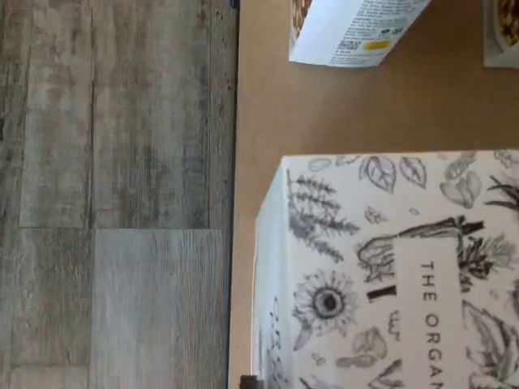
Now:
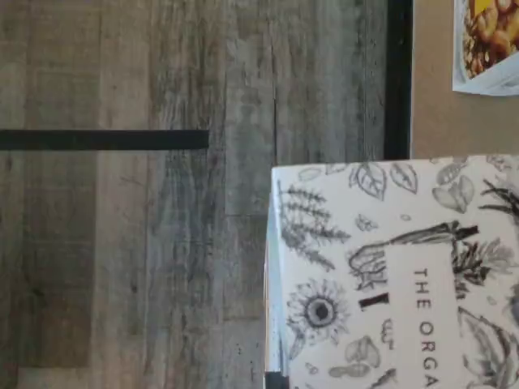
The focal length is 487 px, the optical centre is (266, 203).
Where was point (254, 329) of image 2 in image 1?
[51, 380]
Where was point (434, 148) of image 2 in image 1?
[264, 134]
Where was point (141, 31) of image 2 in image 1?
out of view
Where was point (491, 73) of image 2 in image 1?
[311, 23]
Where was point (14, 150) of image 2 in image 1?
out of view
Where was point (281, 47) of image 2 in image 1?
[103, 18]
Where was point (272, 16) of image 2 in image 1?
out of view
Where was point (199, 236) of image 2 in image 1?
out of view
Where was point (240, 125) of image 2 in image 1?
[45, 112]
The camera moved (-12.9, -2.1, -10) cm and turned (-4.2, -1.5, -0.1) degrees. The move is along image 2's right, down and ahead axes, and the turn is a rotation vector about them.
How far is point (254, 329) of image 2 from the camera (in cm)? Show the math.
In image 1: (51, 380)
Lens distortion: small
Corrected for the turn = (51, 380) rotated by (4.2, 1.5, 0.1) degrees = (71, 339)
Parallax in x = 71 - 254 = -183 px
Pixels from centre = 71 - 266 = -195 px
Depth = (focal length × move right - pixels from centre × move ahead) / parallax = (487 × (-12.9) - (-195) × (-10)) / (-183) = (-6282.3 - 1950) / (-183) = -8232.3 / (-183) = 45.0 cm
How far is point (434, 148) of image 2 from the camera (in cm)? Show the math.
In image 1: (264, 134)
Lens distortion: small
Corrected for the turn = (264, 134) rotated by (4.2, 1.5, 0.1) degrees = (277, 97)
Parallax in x = 277 - 434 = -157 px
Pixels from centre = 277 - 266 = 11 px
Depth = (focal length × move right - pixels from centre × move ahead) / parallax = (487 × (-12.9) - 11 × (-10)) / (-157) = (-6282.3 - (-110)) / (-157) = -6172.3 / (-157) = 39.3 cm
